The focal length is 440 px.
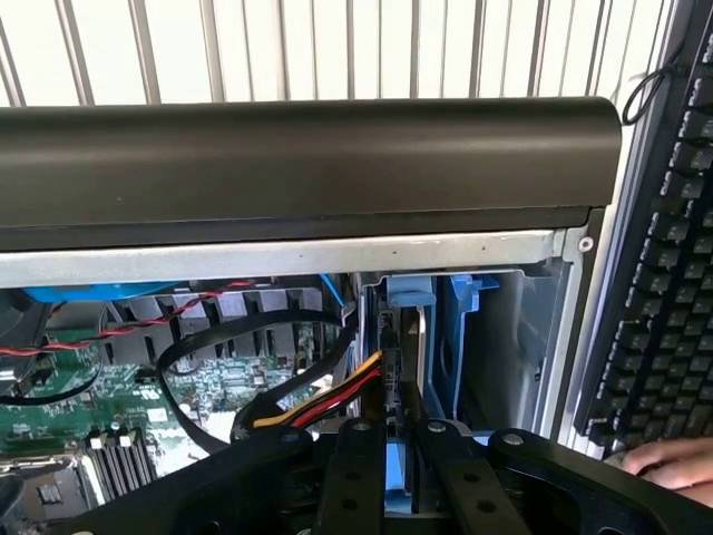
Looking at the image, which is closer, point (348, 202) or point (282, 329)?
point (348, 202)

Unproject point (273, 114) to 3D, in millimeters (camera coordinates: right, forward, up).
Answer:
(-23, 123, 45)

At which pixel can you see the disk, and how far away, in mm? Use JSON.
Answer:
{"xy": [403, 369], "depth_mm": 176}

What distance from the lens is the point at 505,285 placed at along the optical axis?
0.654ft

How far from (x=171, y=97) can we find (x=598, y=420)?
16.26 inches

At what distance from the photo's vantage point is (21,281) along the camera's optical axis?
0.423 feet

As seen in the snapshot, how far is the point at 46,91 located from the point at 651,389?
477mm

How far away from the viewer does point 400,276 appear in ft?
0.51

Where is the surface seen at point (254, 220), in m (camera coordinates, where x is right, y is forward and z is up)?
(-0.030, 0.128, 0.015)

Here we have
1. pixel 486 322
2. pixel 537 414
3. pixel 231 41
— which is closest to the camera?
pixel 537 414

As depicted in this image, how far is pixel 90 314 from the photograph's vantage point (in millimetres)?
305

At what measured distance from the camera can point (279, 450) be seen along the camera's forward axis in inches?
3.90

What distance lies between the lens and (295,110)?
124 millimetres

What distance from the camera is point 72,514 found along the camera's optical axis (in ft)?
1.18

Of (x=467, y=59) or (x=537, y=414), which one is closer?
(x=537, y=414)

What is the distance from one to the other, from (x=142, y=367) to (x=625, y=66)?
0.39 metres

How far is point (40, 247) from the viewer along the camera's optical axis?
126 mm

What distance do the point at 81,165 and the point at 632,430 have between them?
0.43 meters
